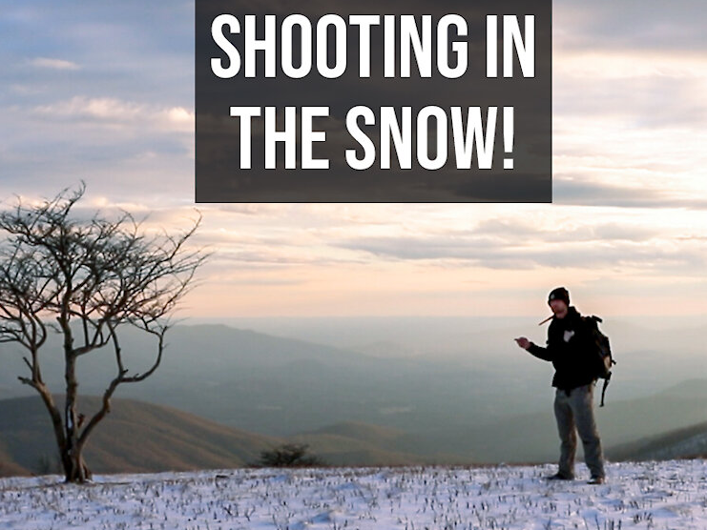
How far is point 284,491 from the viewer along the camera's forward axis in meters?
15.9

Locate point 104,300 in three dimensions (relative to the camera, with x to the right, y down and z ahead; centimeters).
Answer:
(-676, 97, 2663)

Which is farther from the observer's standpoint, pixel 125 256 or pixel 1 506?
pixel 125 256

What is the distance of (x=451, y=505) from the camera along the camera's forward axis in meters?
13.0

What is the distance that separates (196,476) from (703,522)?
15.8 metres

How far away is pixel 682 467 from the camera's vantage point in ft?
60.5

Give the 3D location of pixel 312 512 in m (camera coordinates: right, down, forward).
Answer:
(-0.54, 3.25, 12.86)

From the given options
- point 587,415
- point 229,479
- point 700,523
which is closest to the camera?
point 700,523

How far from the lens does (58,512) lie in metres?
14.4

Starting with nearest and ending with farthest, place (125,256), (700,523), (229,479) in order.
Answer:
(700,523), (229,479), (125,256)

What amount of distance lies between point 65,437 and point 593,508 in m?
18.1

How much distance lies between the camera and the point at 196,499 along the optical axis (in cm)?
1544

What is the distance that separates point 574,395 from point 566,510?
8.76 feet

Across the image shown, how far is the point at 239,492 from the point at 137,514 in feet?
9.51

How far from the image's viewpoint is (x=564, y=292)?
14502 millimetres

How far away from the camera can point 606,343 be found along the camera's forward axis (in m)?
14.6

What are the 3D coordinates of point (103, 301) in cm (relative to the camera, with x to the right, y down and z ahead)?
(-678, 99, 2660)

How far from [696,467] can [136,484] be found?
1145 cm

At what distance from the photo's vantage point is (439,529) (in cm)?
1117

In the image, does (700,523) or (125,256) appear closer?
(700,523)

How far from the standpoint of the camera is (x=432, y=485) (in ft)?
50.3

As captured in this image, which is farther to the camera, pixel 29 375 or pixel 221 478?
pixel 29 375

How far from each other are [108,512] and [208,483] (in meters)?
4.98
